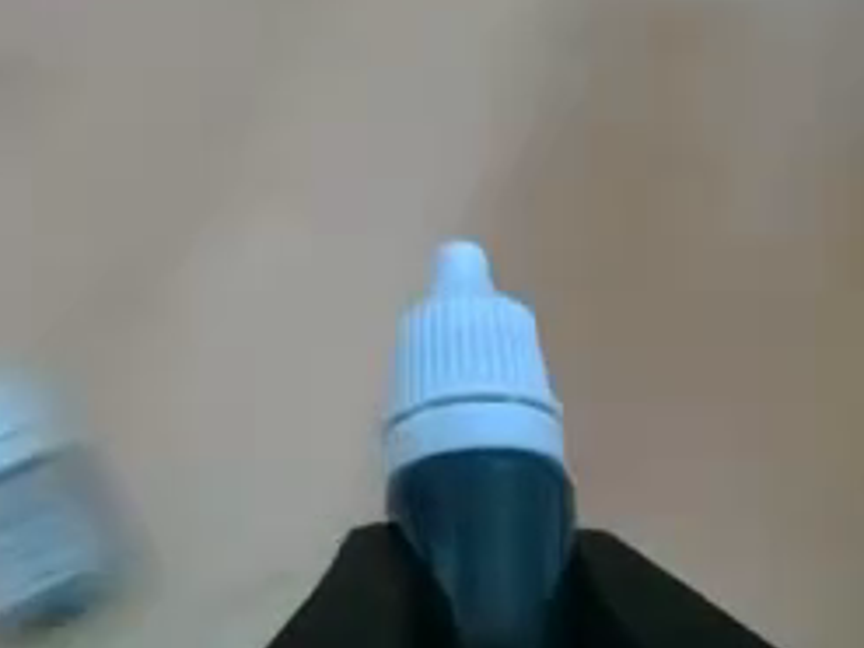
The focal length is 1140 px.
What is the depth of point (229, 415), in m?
0.207
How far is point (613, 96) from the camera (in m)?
0.261
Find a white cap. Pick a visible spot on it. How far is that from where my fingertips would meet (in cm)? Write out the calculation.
Where the fingertips would meet: pixel (481, 571), depth ~ 11.0 cm
White cap: pixel (473, 394), depth ~ 10.4 cm
Forward = object depth - fingertip depth = 10.4 - 11.0 = -0.6 cm
Right of the fingertips ~ -0.1 cm
Down from the fingertips ~ -1.7 cm
Distance = sqrt(forward**2 + right**2 + down**2) = sqrt((-0.6)**2 + (-0.1)**2 + (-1.7)**2) = 1.8 cm
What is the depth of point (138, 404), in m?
0.204
